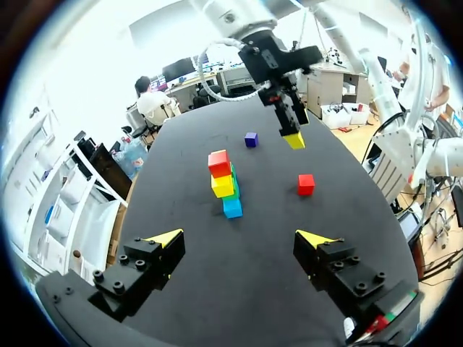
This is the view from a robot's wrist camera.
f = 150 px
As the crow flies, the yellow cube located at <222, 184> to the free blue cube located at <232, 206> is 2.3 inches.
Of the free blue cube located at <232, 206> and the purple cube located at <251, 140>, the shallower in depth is the free blue cube.
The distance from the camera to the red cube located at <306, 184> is 11.0 inches.
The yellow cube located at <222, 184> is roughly 1.4 inches across.
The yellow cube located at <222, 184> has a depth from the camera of 9.6 inches.
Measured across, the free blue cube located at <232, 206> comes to 1.3 inches.
